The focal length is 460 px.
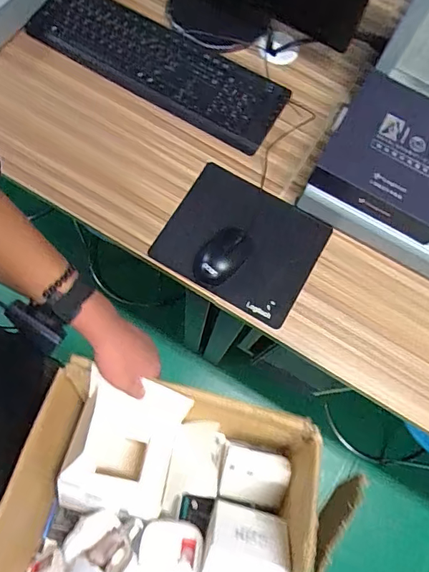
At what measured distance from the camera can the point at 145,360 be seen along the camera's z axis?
0.549m

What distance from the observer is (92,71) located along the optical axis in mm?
814

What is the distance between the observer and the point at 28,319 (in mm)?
512

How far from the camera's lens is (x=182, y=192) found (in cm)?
76.5

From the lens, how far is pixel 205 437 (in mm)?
665

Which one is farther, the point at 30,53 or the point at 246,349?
the point at 246,349

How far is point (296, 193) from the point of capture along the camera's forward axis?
0.774 m

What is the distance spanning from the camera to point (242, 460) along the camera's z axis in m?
0.611

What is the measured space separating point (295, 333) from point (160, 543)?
1.113 feet

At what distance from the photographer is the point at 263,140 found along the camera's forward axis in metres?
0.786

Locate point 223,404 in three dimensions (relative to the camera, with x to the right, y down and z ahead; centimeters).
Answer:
(1.1, 14.2, 55.7)

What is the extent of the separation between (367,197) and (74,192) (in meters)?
0.459

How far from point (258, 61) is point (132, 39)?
231 mm

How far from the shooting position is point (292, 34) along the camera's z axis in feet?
2.731

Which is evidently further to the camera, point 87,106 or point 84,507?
point 87,106

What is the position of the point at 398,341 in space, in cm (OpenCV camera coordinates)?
(28.7, 8.6, 72.1)

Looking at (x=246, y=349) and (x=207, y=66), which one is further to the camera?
(x=246, y=349)

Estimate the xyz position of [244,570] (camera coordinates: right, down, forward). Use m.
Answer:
(0.034, 0.322, 0.526)

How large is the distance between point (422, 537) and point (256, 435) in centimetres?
111.5

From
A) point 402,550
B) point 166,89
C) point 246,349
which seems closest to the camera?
point 166,89

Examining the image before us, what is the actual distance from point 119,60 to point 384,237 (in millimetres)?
544

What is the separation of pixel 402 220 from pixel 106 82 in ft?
1.812

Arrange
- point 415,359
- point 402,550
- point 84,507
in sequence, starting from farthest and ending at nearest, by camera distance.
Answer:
1. point 402,550
2. point 415,359
3. point 84,507
